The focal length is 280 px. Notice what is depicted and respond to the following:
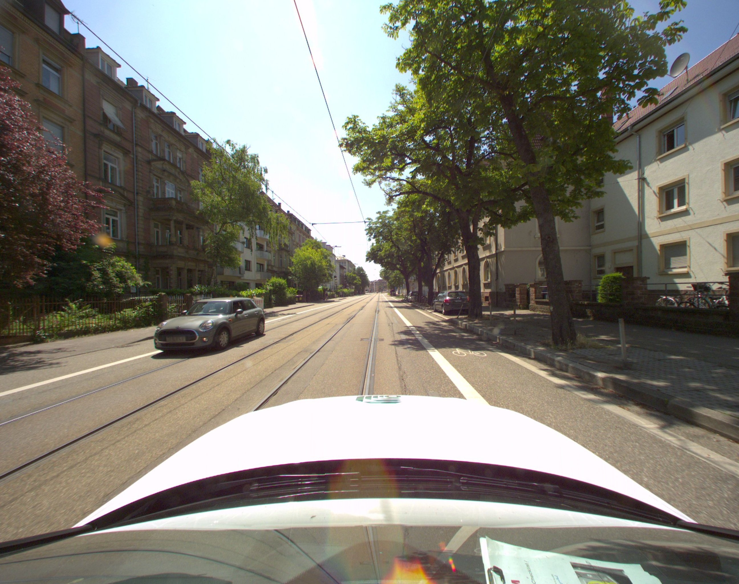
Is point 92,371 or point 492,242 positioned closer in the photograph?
point 92,371

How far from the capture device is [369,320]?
1417cm

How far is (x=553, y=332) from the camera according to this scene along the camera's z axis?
7.01m

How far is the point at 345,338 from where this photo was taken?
906cm

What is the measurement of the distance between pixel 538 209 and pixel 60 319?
16.7m

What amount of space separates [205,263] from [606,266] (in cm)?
3073

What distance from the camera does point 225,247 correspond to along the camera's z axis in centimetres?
2255

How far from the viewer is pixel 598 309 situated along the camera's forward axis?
1100 centimetres

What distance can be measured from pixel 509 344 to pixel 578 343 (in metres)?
1.70

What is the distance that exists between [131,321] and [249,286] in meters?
24.8

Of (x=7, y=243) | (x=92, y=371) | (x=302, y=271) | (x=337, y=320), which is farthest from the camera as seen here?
(x=302, y=271)

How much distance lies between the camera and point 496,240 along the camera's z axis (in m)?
20.4

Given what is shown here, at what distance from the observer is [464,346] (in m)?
7.57

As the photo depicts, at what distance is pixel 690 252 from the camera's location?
42.9 ft

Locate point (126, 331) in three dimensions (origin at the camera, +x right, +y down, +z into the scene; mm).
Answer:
(-10618, 1751, 11830)

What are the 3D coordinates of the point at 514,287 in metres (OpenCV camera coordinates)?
(9.46, -0.16, 18.74)

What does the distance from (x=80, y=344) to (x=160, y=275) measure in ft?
48.4

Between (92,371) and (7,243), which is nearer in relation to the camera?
(92,371)

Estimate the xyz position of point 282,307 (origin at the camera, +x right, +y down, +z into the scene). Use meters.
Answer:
(-9.26, 1.74, 27.72)

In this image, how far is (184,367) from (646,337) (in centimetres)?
1104

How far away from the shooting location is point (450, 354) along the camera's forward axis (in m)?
6.65

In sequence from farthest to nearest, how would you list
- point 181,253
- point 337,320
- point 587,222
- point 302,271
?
point 302,271, point 181,253, point 587,222, point 337,320

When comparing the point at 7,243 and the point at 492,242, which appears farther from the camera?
the point at 492,242
